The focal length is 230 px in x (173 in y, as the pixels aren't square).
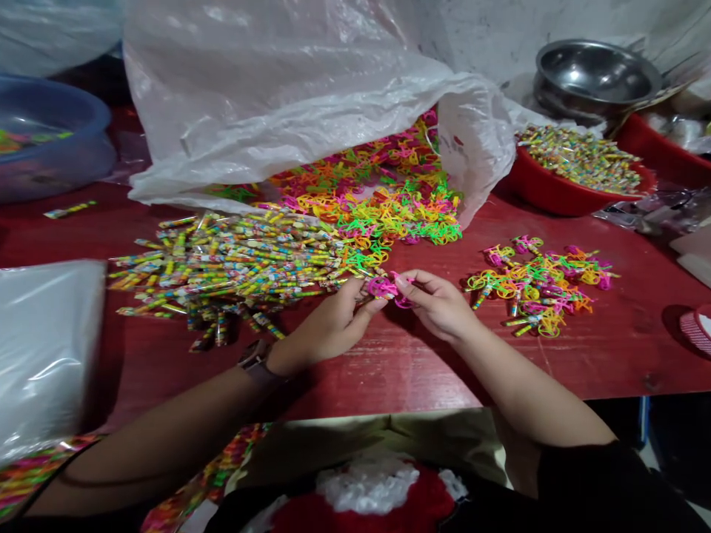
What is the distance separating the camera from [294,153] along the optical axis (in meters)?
0.33

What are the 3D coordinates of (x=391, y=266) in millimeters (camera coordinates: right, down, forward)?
(69, 1, 425)

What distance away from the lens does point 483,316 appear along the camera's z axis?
363 mm

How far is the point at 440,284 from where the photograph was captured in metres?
0.28

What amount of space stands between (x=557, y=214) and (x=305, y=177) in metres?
0.61

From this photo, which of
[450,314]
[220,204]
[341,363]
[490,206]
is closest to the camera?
[450,314]

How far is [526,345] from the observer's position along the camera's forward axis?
334 mm

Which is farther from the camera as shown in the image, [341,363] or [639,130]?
[639,130]

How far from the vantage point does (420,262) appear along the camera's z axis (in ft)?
1.41

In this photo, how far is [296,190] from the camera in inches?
18.89

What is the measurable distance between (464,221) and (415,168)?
0.24 metres

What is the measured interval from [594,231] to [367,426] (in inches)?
29.95

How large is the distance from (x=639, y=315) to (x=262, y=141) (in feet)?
2.50

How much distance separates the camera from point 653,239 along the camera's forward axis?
1.492ft

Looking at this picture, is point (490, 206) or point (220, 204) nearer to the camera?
point (220, 204)

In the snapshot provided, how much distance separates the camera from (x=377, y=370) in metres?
0.33

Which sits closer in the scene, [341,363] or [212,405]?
[212,405]

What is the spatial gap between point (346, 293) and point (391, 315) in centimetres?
13.5

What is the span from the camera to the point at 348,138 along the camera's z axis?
0.29 meters

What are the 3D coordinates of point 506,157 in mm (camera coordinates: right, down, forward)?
(265, -255, 361)

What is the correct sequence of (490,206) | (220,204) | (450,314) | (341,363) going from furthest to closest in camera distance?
(490,206), (220,204), (341,363), (450,314)

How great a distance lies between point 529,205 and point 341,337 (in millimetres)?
622

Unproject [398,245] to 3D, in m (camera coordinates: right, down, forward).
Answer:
(0.088, -0.055, 0.453)
